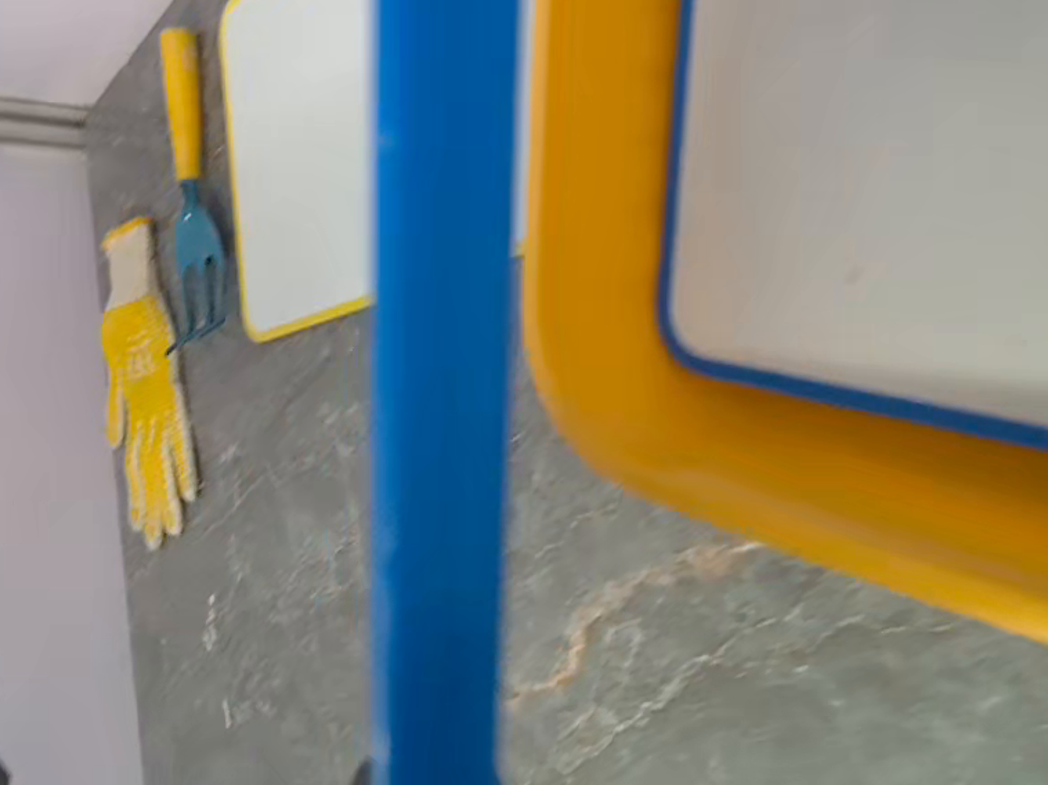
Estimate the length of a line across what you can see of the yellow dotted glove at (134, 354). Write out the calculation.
Actual size ≈ 22.1 cm
Edges: (114, 232), (165, 537)
Size in the image = √((165 − 114)² + (537 − 232)²) = 309 px
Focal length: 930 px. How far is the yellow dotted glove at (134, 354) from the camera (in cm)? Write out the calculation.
Depth = focal length × actual size / size in the image = 930 × 22.1 / 309 = 66.5 cm
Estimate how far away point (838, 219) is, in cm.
27.7
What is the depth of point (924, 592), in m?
0.204
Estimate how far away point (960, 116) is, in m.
0.251
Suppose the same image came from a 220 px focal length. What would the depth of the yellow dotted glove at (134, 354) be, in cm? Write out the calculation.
Depth = focal length × actual size / size in the image = 220 × 22.1 / 309 = 15.7 cm
